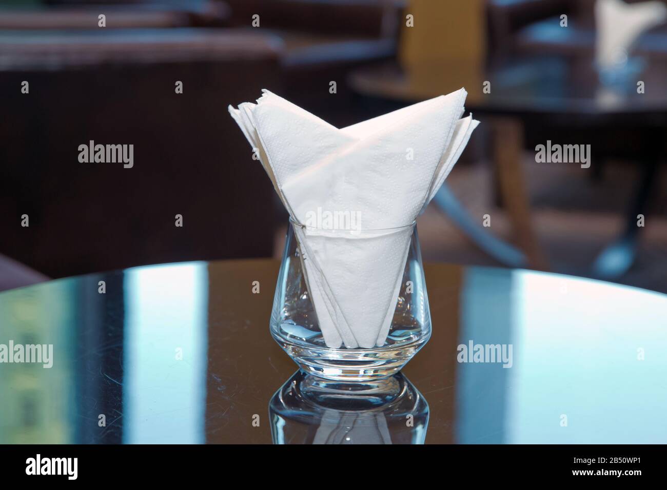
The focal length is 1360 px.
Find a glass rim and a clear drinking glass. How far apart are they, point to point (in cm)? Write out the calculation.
Glass rim: at (351, 230), depth ≈ 73.0 cm
Clear drinking glass: at (342, 359), depth ≈ 75.0 cm
Difference across the image ≈ 7.1 cm
Depth difference = 75.0 - 73.0 = 2.0 cm
Distance = √(difference across the image² + depth difference²) = √(7.1² + 2.0²) = 7.4 cm
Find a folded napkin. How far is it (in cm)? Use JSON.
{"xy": [359, 188], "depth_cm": 72.8}
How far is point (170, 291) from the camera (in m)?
0.94
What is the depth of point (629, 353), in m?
0.83
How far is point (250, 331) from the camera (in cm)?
87.3
